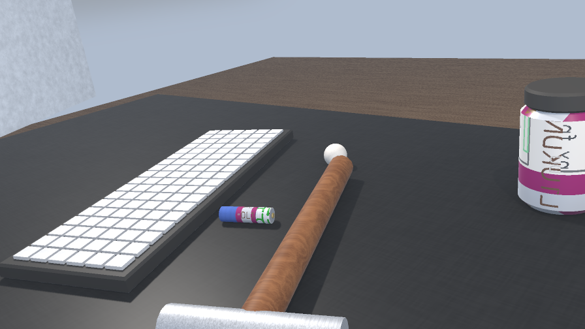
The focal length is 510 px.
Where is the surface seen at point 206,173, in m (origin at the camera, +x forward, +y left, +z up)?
(0.547, 0.093, -0.010)

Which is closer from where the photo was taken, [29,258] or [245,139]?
[29,258]

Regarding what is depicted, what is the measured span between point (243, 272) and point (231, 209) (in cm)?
9.0

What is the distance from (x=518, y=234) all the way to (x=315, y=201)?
158 mm

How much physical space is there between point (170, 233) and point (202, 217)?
0.148 feet

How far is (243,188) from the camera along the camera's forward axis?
537 mm

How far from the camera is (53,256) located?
407 millimetres

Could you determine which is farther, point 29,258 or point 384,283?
point 29,258

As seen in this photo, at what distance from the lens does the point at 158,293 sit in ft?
1.21

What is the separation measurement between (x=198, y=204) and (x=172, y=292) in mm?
122

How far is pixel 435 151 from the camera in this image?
571 mm

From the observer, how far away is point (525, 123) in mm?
397

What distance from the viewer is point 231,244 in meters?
0.42

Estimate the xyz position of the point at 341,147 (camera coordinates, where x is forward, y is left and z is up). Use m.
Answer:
(0.553, -0.053, 0.018)

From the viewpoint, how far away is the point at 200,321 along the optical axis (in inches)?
11.44

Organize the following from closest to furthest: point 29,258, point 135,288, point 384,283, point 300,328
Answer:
point 300,328
point 384,283
point 135,288
point 29,258

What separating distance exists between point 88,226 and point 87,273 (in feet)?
0.28

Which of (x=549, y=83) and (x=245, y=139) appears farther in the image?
(x=245, y=139)

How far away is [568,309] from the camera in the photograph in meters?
0.30

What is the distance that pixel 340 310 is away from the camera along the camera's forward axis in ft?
1.06

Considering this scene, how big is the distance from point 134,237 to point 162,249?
30 millimetres

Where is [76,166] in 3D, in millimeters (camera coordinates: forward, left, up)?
(690, 296, -2)

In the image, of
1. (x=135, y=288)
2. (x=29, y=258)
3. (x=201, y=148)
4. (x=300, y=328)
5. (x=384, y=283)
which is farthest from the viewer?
(x=201, y=148)
